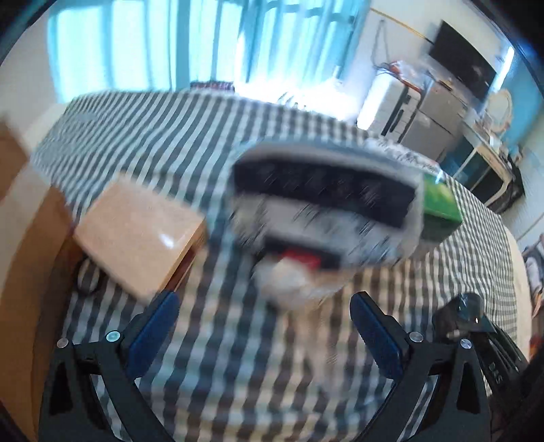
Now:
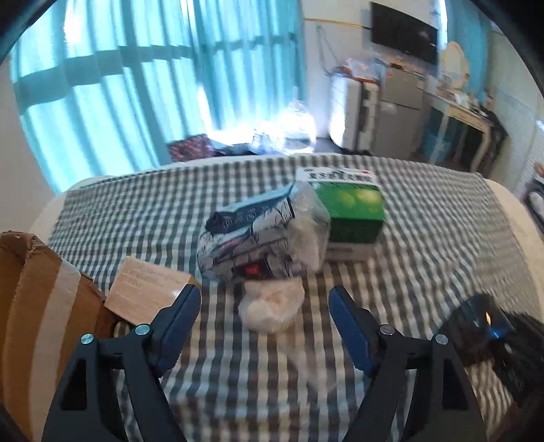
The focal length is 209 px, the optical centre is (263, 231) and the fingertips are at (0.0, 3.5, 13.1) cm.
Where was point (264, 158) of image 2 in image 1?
[313, 113]
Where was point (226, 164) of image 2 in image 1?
[269, 105]
